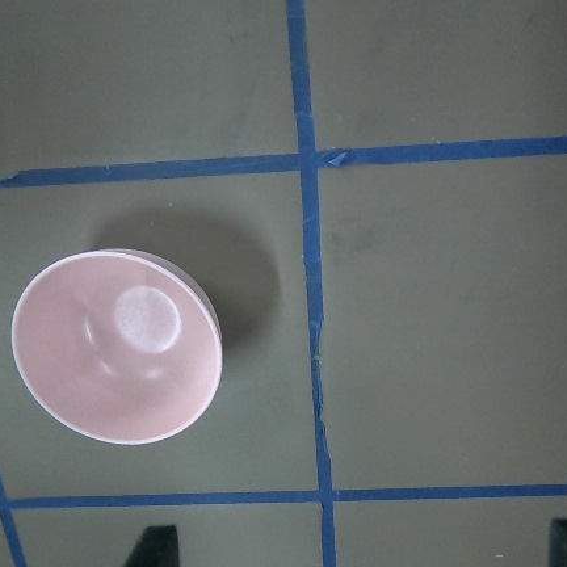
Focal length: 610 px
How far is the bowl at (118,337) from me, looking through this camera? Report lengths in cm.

~39.4 cm

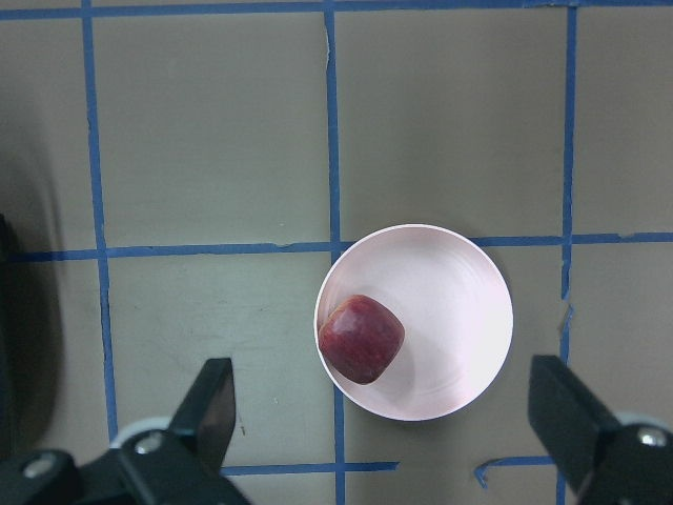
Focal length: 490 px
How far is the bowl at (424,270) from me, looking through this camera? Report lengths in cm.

~50.4 cm

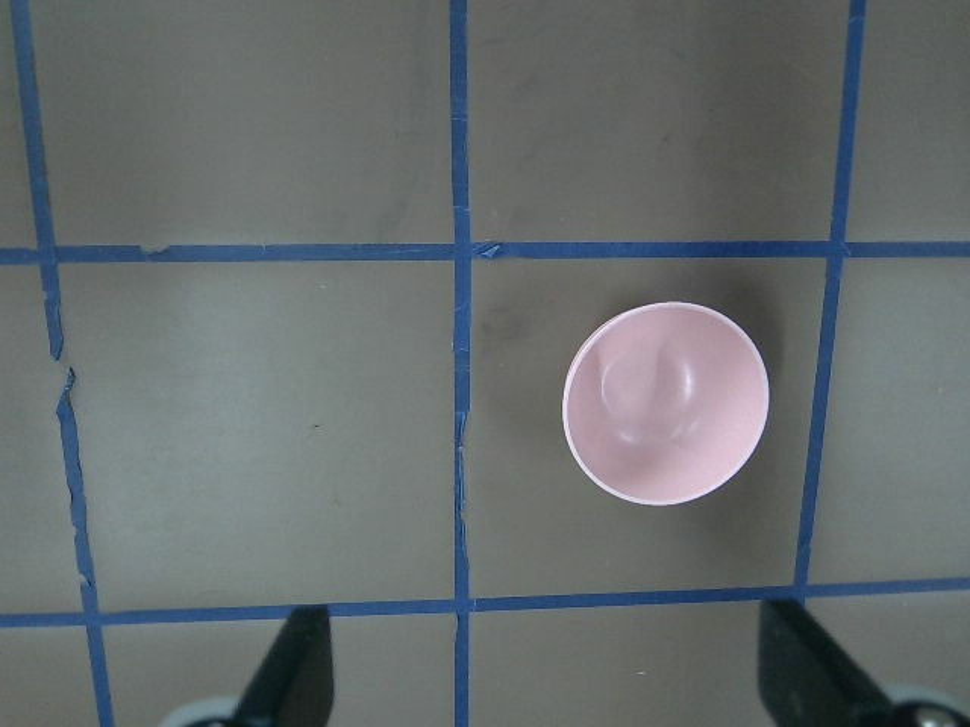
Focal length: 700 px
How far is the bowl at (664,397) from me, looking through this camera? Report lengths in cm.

~45.1 cm

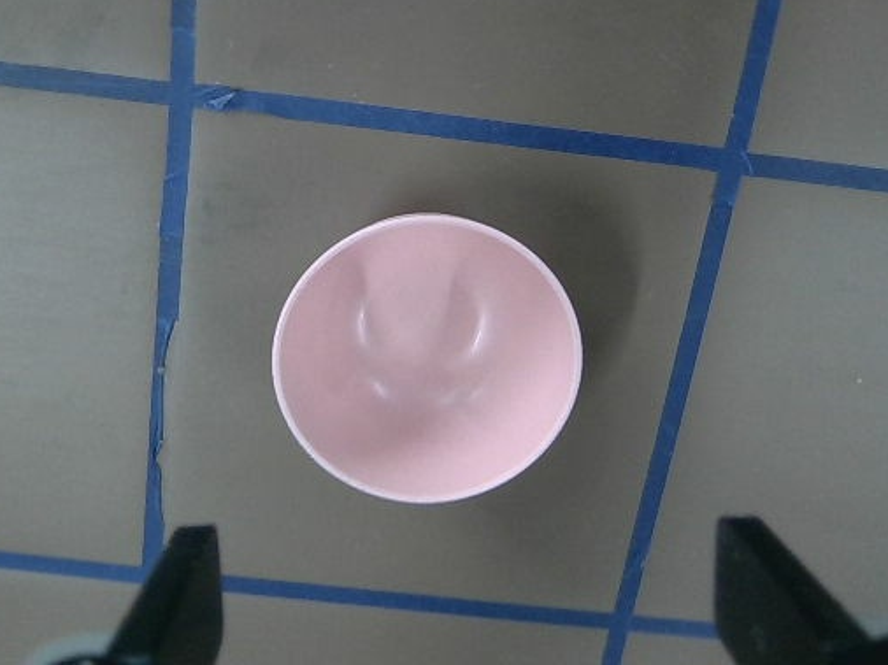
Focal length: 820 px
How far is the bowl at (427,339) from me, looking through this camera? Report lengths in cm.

~36.6 cm

